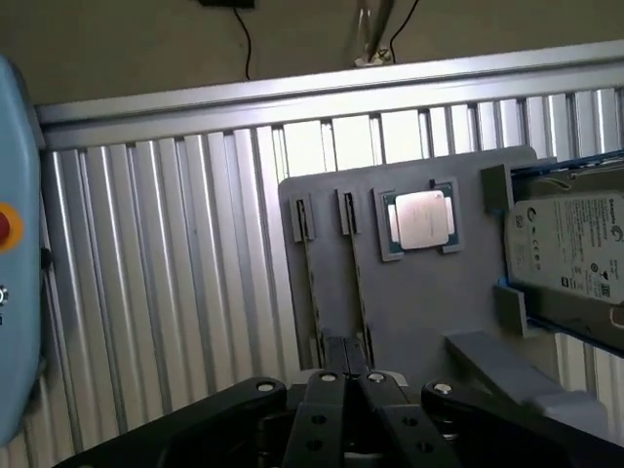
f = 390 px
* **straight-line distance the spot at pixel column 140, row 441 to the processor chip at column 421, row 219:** 25 centimeters
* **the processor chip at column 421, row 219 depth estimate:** 29 centimeters
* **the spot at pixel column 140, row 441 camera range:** 8 centimeters
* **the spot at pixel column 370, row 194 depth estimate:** 30 centimeters
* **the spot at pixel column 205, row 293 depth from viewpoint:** 32 centimeters
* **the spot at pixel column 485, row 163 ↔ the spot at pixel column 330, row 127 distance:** 13 centimeters
